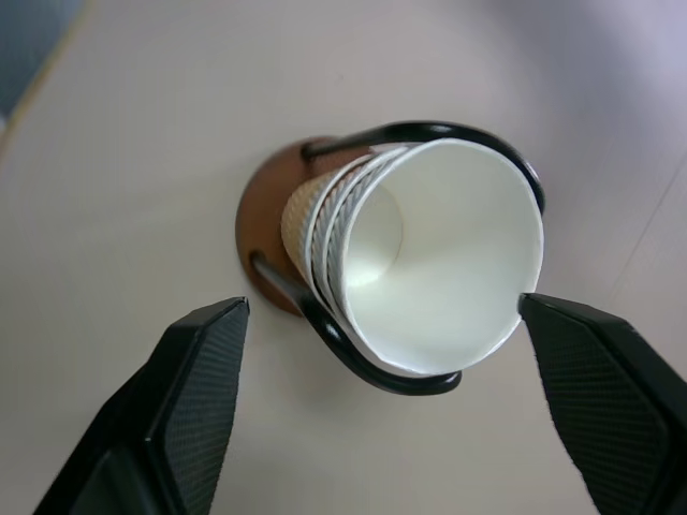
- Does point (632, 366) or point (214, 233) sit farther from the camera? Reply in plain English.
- The more distant is point (214, 233).
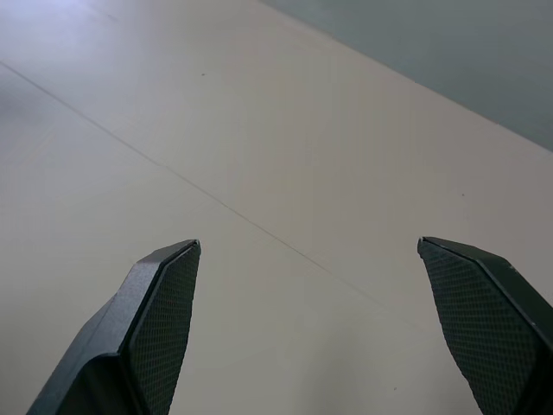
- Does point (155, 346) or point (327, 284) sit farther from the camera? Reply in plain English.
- The more distant is point (327, 284).
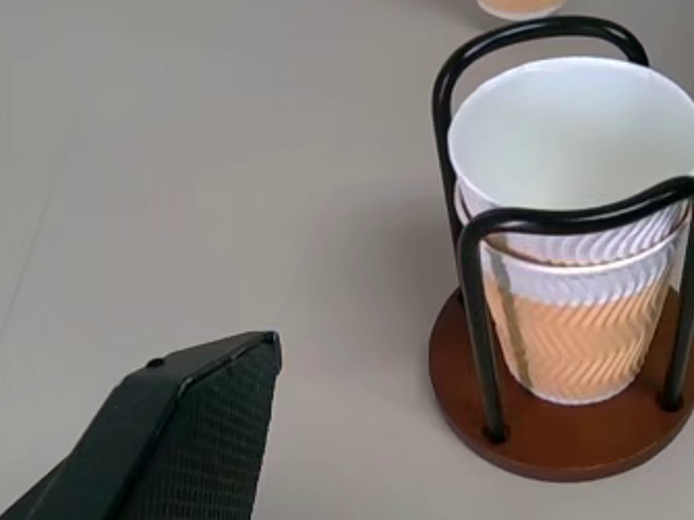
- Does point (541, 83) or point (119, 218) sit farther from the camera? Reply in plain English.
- The more distant is point (119, 218).
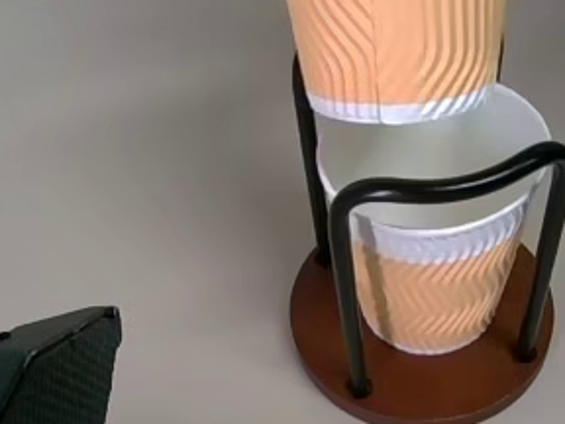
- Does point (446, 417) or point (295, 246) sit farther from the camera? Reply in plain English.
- The more distant is point (295, 246).
